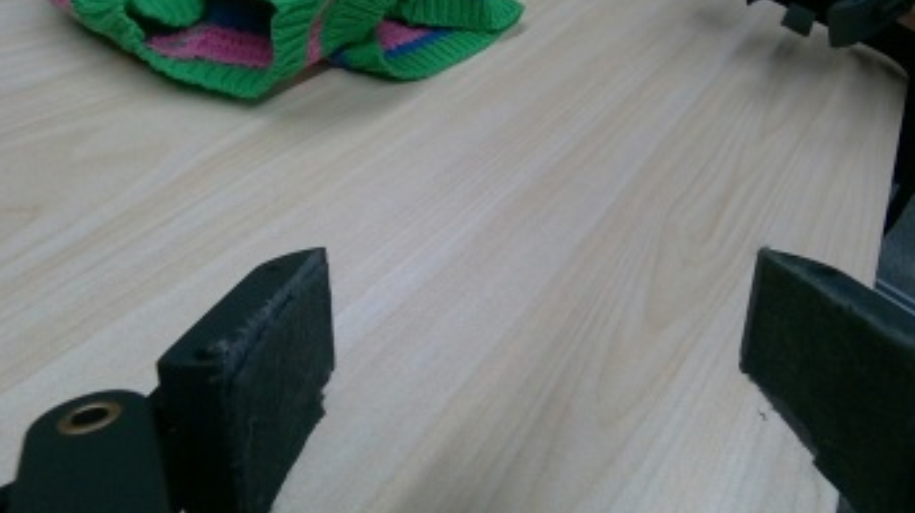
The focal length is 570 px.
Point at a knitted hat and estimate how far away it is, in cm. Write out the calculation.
Pixel: (232, 3)
Endpoints: (72, 14), (519, 14)
Span in pixels = 519 − 72 = 447 px
Real span ≈ 19.5 cm
Depth = focal length × real span / span in pixels = 570 × 19.5 / 447 = 24.9 cm
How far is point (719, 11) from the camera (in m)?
0.389
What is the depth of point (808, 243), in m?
0.244
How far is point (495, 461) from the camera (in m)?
0.152
